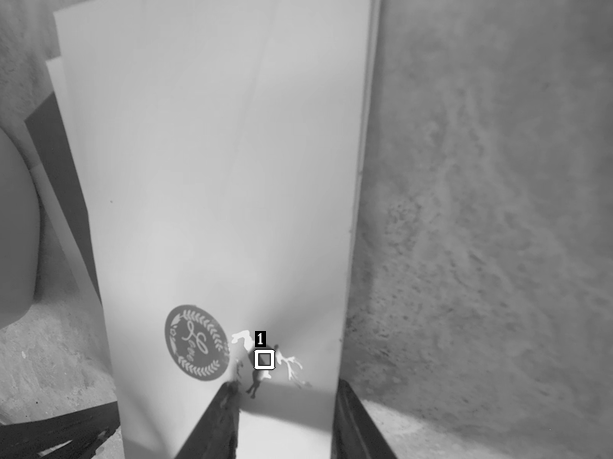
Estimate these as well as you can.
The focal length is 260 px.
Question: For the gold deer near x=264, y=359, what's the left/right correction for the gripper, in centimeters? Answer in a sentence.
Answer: The lateral shift required before the jaws line up with the gold deer near x=264, y=359 is 0.7 centimeters left.

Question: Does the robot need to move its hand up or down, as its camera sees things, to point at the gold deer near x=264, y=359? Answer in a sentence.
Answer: For the jaws to point directly at the gold deer near x=264, y=359, the camera frame direction is up.

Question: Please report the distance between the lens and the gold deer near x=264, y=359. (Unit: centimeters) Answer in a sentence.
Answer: The distance from the camera to the gold deer near x=264, y=359 comes out to 9.2 centimeters.

